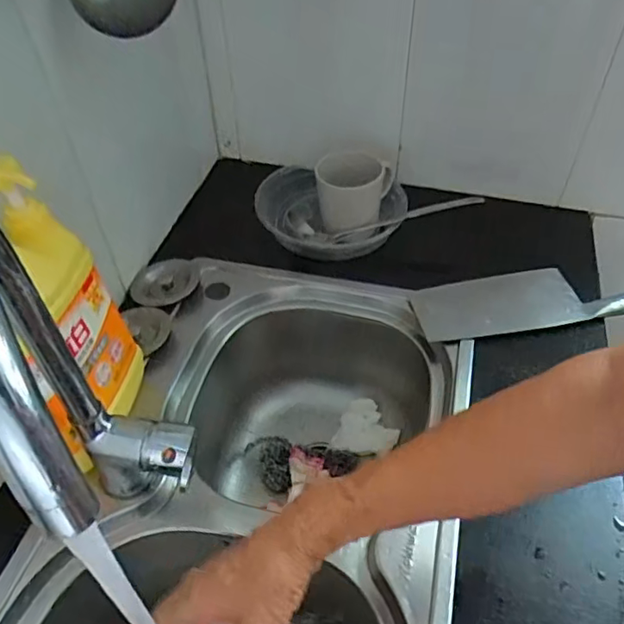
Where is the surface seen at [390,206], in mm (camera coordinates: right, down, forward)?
(117, -153, 828)

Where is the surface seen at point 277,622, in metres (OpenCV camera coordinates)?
(-0.022, 0.195, 0.337)

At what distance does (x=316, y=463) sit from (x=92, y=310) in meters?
0.336

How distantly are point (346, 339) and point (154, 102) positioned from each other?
1.411 feet

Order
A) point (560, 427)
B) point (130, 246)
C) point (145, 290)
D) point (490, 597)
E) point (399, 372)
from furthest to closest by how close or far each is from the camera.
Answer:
point (130, 246)
point (399, 372)
point (145, 290)
point (490, 597)
point (560, 427)

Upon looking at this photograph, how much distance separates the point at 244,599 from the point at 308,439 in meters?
0.460

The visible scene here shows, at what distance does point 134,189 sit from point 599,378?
2.585ft

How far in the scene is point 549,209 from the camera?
0.832 metres

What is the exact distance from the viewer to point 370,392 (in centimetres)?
78.8

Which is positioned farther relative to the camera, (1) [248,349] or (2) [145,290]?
(1) [248,349]

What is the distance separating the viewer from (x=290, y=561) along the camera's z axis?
1.123 feet

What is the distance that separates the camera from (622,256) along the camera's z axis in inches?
34.25

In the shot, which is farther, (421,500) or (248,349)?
(248,349)

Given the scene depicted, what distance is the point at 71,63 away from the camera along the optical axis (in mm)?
794

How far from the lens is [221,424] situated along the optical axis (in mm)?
792

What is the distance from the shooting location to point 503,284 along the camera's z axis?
0.702 metres

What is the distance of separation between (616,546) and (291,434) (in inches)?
17.73

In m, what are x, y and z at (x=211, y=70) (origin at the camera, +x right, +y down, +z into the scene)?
(-0.137, -0.334, 0.829)

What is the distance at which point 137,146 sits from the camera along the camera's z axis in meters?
0.885

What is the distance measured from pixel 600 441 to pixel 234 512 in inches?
13.74

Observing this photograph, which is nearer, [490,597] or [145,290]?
[490,597]

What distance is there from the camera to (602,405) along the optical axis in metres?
0.308

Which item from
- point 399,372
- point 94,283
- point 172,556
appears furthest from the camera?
point 399,372
